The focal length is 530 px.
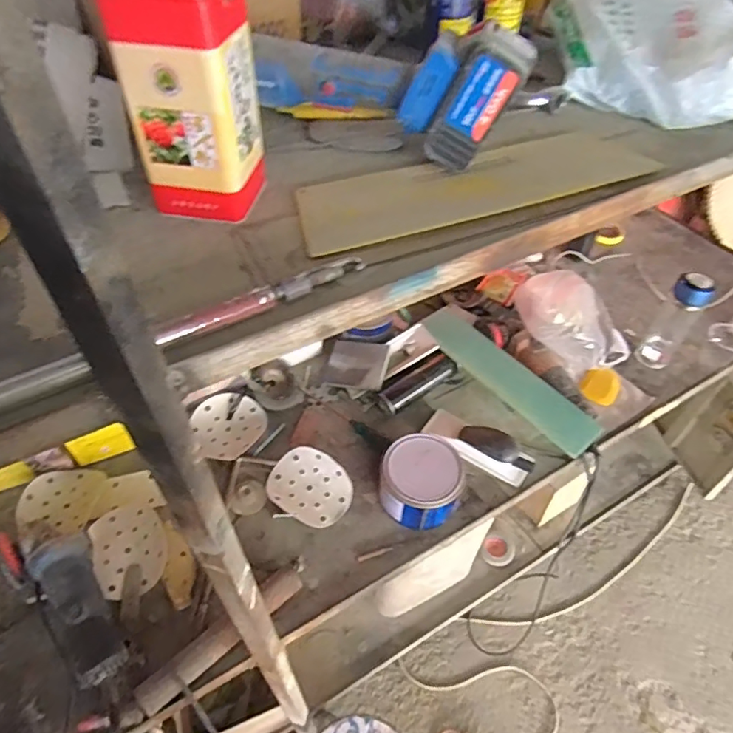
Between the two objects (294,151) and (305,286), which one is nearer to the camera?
(305,286)

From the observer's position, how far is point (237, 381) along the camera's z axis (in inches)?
39.50

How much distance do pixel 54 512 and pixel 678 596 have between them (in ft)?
5.031

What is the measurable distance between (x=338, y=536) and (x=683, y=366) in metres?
0.816

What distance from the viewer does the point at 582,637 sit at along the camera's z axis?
136.7cm

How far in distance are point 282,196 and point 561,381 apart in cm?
70.2

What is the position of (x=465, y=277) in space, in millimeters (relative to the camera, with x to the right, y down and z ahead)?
(80, -71, 422)

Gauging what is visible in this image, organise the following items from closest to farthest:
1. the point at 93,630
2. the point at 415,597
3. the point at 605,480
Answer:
the point at 93,630, the point at 415,597, the point at 605,480

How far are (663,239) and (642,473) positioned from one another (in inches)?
25.87

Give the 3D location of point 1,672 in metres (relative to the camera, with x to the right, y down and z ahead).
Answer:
(-0.499, 0.418, 0.719)

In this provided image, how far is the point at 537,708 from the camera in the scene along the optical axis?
126.4 centimetres

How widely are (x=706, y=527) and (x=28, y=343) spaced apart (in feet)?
5.846

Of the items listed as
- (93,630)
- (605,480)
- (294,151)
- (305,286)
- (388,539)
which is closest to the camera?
(305,286)

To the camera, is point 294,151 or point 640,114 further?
point 640,114

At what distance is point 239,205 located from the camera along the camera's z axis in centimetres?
44.9

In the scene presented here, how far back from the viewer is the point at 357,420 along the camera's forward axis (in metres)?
1.013

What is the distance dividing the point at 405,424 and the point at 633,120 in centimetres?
60.7

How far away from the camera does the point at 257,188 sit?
47.6cm

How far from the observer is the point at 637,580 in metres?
1.459

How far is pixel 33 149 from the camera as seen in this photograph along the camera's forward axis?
19.6cm

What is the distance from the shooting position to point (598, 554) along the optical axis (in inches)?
59.23

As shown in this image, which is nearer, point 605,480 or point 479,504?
point 479,504

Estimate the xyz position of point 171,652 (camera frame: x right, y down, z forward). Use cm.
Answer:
(-27.5, 40.2, 74.0)
